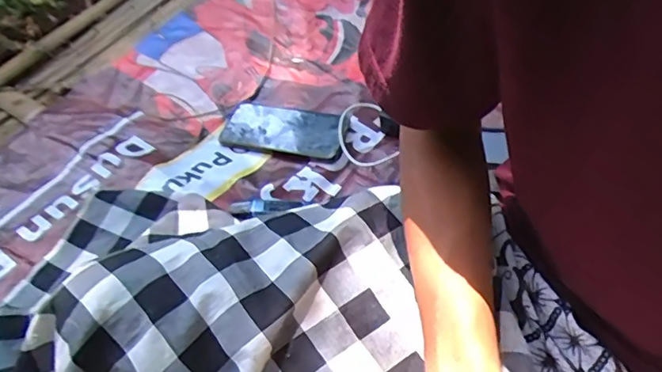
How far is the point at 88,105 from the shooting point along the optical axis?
0.80 metres

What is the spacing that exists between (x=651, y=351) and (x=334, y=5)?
733 millimetres

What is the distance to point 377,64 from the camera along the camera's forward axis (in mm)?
347

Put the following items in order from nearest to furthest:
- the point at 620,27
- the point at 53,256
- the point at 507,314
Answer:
the point at 620,27 → the point at 507,314 → the point at 53,256

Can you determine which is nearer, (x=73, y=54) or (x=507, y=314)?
(x=507, y=314)

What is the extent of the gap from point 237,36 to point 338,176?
0.37 m

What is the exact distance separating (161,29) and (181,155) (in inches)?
13.79

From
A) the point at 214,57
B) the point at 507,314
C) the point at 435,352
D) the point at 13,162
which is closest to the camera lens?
the point at 435,352

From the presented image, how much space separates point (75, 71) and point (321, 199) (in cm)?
54.8

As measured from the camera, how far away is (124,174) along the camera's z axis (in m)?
0.69

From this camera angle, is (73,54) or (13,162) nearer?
(13,162)

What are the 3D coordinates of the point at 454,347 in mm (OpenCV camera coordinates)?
(78, 102, 333)

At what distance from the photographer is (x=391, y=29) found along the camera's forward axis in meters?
0.33

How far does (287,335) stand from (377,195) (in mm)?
144

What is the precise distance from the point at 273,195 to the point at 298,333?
0.919ft

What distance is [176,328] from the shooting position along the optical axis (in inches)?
15.13

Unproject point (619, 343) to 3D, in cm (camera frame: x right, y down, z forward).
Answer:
(19.1, 10.4, 34.8)

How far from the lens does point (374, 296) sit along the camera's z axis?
0.41 meters

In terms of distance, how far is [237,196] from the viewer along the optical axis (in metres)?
0.65

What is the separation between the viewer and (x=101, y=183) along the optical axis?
697mm

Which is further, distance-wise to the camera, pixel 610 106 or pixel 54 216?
pixel 54 216

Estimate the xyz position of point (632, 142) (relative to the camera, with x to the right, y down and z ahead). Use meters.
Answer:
(0.145, -0.021, 0.253)

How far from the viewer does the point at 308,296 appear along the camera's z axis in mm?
404
